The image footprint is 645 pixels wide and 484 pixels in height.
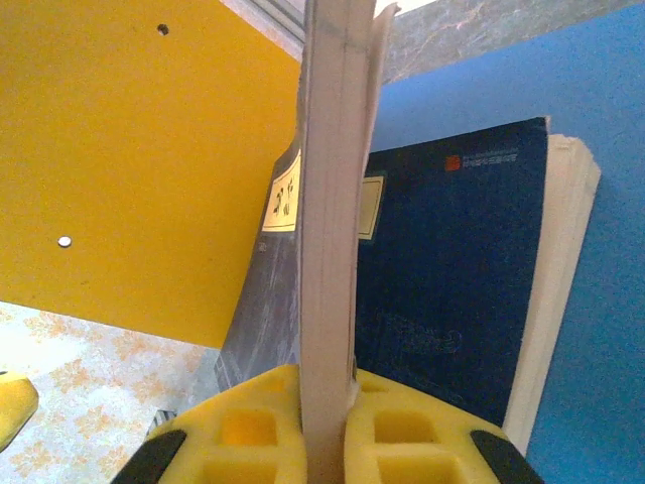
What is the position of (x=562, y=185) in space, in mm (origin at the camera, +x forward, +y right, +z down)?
(120, 73, -17)

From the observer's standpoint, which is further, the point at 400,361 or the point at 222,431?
the point at 400,361

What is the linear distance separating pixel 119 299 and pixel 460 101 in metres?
0.21

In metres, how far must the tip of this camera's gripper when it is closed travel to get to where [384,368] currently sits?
0.06

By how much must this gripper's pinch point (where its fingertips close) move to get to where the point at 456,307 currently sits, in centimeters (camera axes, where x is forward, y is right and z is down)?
(3.5, 4.2, -1.3)

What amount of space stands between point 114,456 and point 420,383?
2.468 feet

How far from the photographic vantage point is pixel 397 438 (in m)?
0.07

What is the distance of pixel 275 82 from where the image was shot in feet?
0.85

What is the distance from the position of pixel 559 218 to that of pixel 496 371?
0.165 feet

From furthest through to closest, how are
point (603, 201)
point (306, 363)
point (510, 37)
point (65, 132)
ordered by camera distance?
point (510, 37) > point (65, 132) > point (603, 201) > point (306, 363)

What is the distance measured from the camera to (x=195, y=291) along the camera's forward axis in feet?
0.80

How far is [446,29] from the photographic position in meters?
0.47

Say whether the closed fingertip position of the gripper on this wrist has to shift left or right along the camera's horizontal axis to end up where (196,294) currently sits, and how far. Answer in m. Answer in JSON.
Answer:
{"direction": "left", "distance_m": 0.081}

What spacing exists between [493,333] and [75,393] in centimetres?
71.3

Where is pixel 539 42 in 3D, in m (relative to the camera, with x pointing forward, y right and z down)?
(0.179, 0.097, -0.090)

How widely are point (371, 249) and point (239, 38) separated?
16.7 centimetres

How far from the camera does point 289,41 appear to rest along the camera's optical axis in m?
0.69

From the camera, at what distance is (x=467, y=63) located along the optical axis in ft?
0.69

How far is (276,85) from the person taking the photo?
0.857 ft

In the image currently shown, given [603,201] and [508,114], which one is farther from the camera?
[508,114]

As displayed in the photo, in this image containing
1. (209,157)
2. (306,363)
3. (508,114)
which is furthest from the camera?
(209,157)

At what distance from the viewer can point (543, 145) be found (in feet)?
0.40

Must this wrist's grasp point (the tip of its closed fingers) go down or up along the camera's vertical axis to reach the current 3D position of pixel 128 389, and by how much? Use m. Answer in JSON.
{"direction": "down", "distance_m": 0.224}

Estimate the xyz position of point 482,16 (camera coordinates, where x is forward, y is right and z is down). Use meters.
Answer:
(0.428, 0.171, -0.244)

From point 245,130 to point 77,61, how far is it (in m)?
0.09

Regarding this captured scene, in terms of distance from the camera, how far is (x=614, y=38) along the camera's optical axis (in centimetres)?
15.1

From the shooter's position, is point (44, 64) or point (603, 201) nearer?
point (603, 201)
